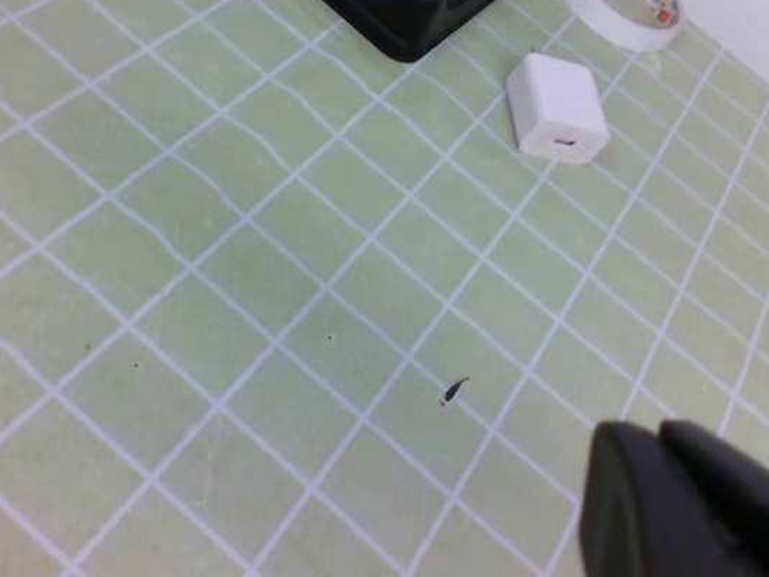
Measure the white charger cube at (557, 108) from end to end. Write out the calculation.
Physical size ≈ 6.3 cm
Edge pixels: (545, 54), (569, 162)
Size in the image = √((569 - 545)² + (162 - 54)²) = 111 px
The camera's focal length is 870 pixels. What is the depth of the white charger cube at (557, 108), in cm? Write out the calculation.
Depth = focal length × physical size / size in the image = 870 × 6.3 / 111 = 49.4 cm
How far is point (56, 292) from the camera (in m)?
0.343
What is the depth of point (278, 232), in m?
0.399
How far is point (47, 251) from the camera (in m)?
0.350
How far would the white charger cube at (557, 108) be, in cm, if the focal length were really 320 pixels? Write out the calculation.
Depth = focal length × physical size / size in the image = 320 × 6.3 / 111 = 18.2 cm
